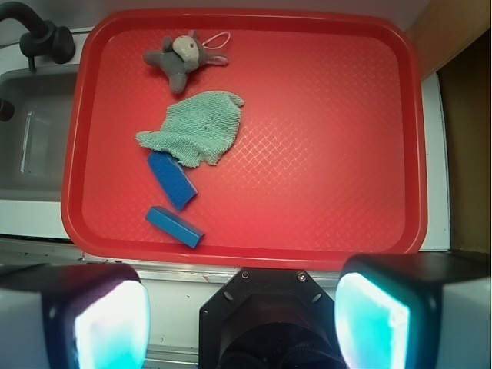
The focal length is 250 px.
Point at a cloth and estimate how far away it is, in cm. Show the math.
Position in the image: (198, 131)
Opposite edges: (167, 110), (234, 141)
Apparent span = √((234 - 167)² + (141 - 110)²) = 74 px
Actual span ≈ 8.8 cm
Depth = focal length · actual span / apparent span = 250 · 8.8 / 74 = 29.7 cm
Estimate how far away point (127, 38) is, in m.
0.314
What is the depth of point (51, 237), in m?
0.297
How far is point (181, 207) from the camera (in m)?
0.271
